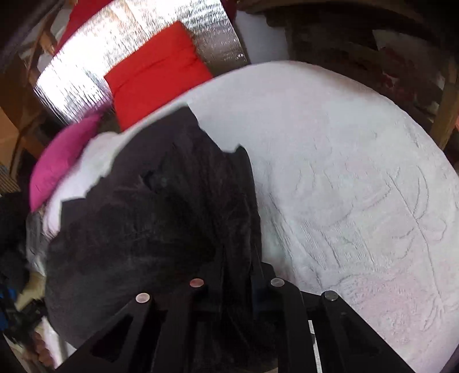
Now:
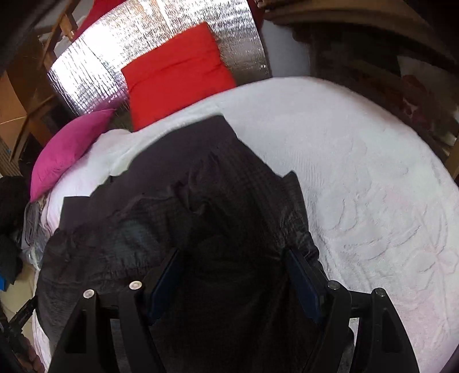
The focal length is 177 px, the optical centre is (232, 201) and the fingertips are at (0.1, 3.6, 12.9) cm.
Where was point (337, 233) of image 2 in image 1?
[293, 199]
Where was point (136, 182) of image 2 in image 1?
[118, 179]
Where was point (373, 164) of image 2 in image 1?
[335, 132]
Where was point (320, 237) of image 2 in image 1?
[274, 205]
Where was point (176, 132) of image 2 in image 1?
[148, 128]
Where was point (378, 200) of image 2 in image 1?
[338, 165]
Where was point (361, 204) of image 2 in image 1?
[319, 170]
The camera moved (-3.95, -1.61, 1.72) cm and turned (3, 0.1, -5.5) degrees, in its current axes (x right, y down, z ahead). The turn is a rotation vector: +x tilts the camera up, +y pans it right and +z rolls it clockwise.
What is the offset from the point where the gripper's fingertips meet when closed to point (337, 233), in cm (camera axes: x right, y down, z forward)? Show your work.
Same point in image 1: (293, 199)
Lens distortion: too large to triangulate
Estimated depth ≈ 13.5 cm
Right of the camera ≈ 9.4 cm
Down from the camera ≈ 2.8 cm
Offset = (right, down, depth) − fingertips = (9.4, 2.8, 13.5) − (0.1, 3.6, 12.9) = (9.3, -0.8, 0.6) cm
Would the fingertips close on that exact spot? no
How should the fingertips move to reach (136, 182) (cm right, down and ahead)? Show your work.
Same point in image 1: (118, 179)
Lens distortion: too large to triangulate
Estimated depth ≈ 19.1 cm
Right of the camera ≈ -11.6 cm
Down from the camera ≈ -2.2 cm
Offset = (right, down, depth) − fingertips = (-11.6, -2.2, 19.1) − (0.1, 3.6, 12.9) = (-11.7, -5.8, 6.2) cm
Would the fingertips close on that exact spot? no
